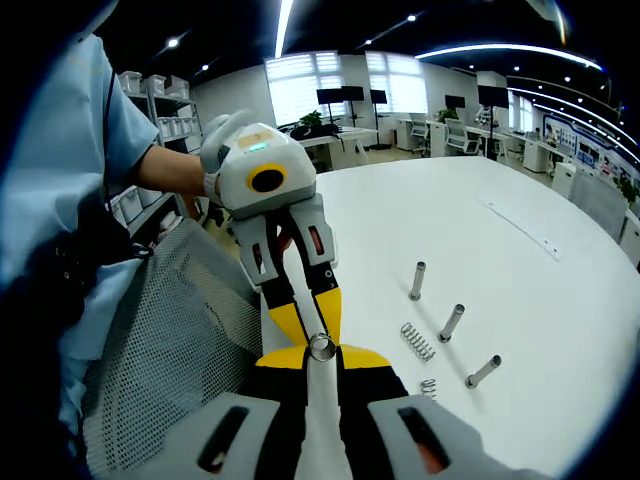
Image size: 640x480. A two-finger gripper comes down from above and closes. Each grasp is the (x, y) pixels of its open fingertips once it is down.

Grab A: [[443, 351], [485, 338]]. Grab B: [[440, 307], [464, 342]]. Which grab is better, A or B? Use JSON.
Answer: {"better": "B", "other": "misses"}

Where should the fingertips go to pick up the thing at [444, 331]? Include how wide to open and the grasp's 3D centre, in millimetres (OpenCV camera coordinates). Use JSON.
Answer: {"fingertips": [[446, 313], [458, 335]], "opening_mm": 33, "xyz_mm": [144, 86, 194]}

